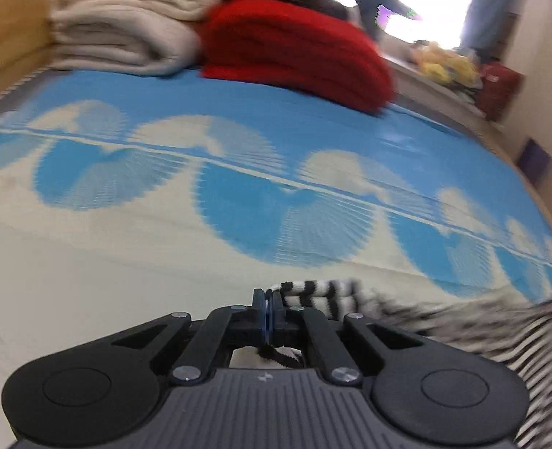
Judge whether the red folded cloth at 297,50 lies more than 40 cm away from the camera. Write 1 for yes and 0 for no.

1

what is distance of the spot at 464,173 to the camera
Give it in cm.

66.7

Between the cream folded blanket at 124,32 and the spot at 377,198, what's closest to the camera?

spot at 377,198

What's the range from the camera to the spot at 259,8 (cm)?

54.1

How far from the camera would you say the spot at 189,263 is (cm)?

27.4

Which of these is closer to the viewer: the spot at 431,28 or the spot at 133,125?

spot at 133,125

